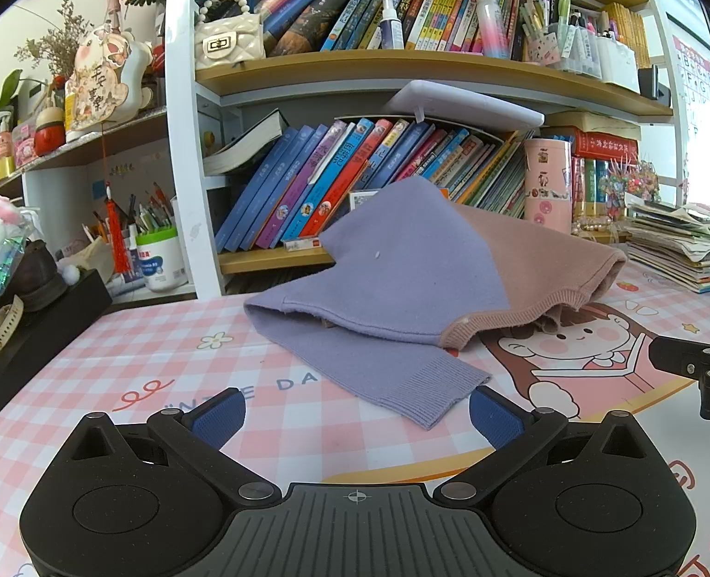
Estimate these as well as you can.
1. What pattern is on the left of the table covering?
pink and white checks
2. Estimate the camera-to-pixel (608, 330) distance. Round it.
~28 centimetres.
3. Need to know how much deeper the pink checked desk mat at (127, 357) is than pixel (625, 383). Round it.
~11 centimetres.
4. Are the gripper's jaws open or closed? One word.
Open
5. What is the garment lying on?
the table covering
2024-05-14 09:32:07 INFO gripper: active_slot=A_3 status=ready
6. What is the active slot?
The active slot is A_3.
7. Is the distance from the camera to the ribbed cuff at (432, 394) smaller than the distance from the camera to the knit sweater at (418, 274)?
Yes.
